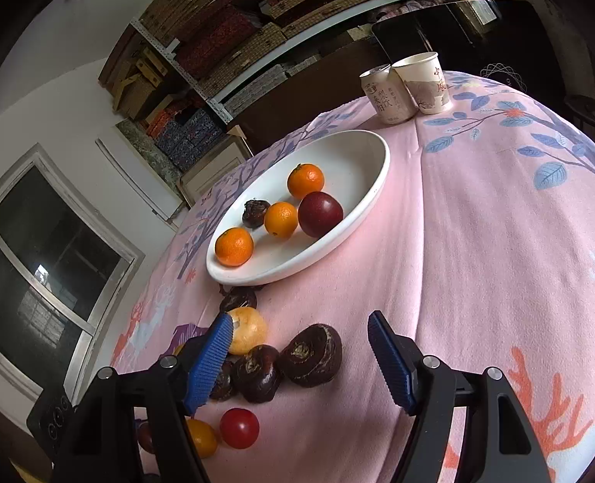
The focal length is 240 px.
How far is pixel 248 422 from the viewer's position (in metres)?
0.123

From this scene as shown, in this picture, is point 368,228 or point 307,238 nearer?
point 368,228

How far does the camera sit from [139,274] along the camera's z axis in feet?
3.977

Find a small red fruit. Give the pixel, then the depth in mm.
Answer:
[239, 427], 117 mm

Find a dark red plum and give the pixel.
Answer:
(320, 213)

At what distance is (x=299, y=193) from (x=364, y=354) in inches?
7.79

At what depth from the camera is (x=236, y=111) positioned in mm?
1187

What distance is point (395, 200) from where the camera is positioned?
0.670ft

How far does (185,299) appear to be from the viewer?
338 mm

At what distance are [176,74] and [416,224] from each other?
168.4 centimetres

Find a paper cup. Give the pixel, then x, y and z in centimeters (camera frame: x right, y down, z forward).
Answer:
(427,83), at (17.1, -21.4, 22.9)

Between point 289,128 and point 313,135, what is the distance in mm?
773

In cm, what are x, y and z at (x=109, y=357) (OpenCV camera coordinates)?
(-103.4, 60.9, 86.9)

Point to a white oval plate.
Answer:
[373,183]

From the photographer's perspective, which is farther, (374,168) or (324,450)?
(374,168)

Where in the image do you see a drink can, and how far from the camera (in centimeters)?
[385, 93], 27.9 centimeters

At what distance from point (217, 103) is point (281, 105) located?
1.273ft

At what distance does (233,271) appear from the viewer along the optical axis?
265 mm

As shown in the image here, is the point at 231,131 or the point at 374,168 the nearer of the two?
the point at 374,168

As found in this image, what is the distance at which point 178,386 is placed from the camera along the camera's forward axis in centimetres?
6.2

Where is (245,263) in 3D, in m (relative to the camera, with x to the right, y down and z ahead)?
(-0.061, 0.026, 0.273)

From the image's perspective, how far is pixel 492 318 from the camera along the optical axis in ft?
0.299
